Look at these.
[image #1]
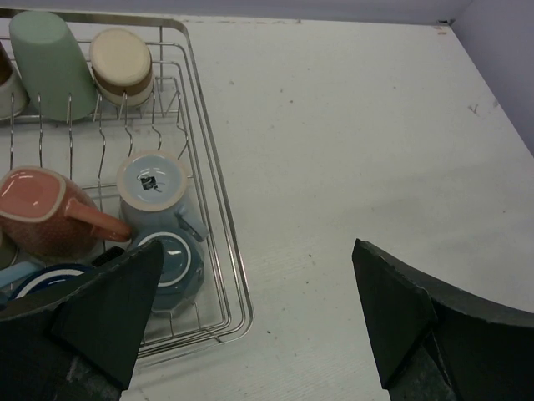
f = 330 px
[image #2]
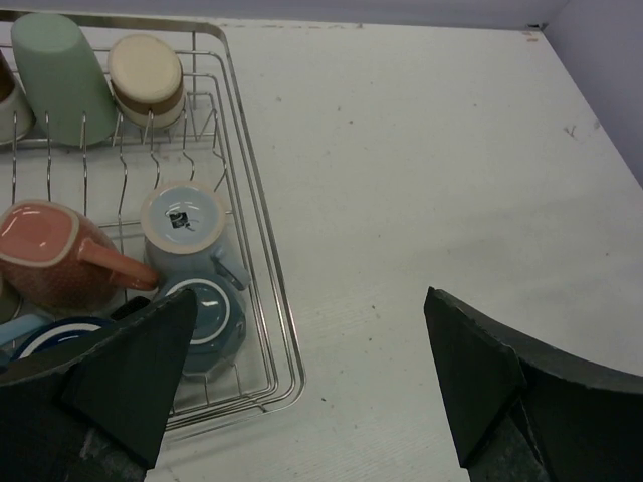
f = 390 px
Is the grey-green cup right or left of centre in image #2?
left
